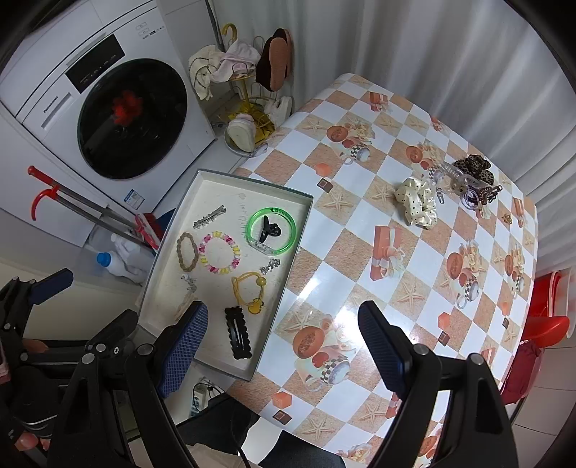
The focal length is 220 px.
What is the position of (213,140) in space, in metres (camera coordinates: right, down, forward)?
(-0.393, -0.599, 1.120)

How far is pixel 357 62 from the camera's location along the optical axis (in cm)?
54.9

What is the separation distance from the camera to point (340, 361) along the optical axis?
29.8 cm

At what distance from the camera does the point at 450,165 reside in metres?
0.365

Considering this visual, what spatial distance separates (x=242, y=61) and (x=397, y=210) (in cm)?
78.3

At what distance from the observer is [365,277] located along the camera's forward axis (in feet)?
1.087

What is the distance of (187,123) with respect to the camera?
84.5cm

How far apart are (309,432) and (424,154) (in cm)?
59.5

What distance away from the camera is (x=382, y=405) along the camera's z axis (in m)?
0.267

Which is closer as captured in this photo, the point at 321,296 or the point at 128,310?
the point at 128,310

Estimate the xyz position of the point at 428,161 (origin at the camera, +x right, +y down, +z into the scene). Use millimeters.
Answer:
(326, -188, 387)

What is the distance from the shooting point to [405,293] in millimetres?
319

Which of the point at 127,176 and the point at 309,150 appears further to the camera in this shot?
the point at 127,176

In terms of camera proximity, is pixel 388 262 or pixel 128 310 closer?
pixel 128 310

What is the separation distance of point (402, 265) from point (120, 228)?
0.931 metres

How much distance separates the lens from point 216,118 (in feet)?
3.860

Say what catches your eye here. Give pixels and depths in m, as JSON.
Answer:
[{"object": "shallow white cardboard tray", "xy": [293, 196], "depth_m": 0.351}]

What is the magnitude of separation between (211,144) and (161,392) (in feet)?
4.199
